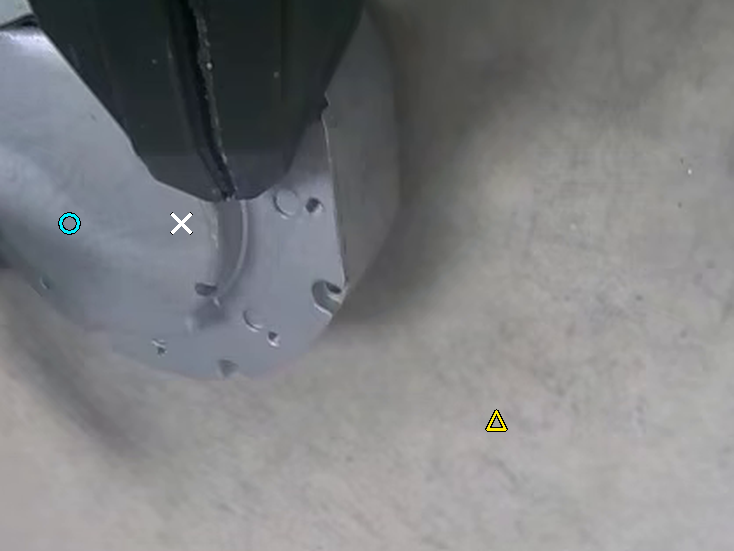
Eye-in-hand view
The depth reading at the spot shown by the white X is twelve centimetres.
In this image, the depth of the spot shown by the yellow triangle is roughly sixteen centimetres.
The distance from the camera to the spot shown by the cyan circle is thirteen centimetres.
